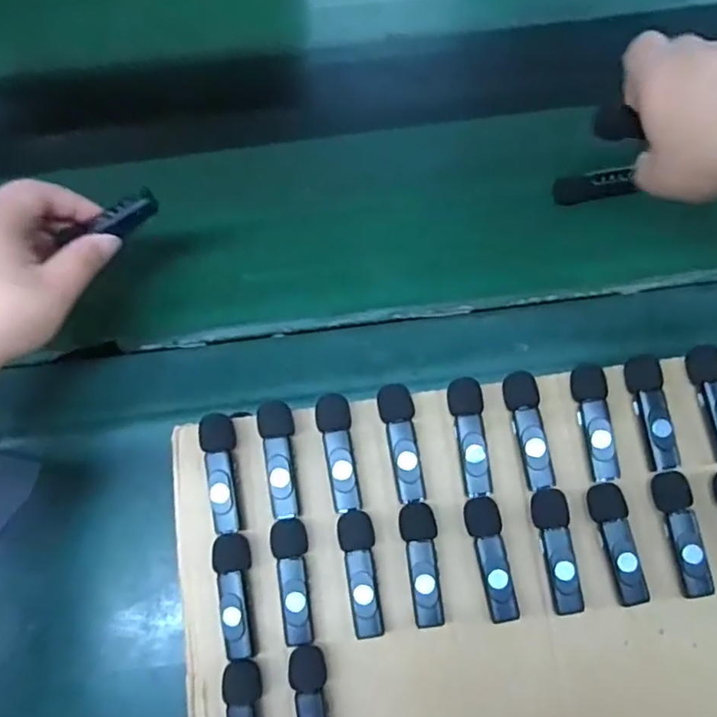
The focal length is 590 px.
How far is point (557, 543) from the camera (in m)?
0.309
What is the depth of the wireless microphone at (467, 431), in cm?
33.0
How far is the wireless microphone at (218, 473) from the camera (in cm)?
32.9
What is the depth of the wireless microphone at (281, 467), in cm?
33.0
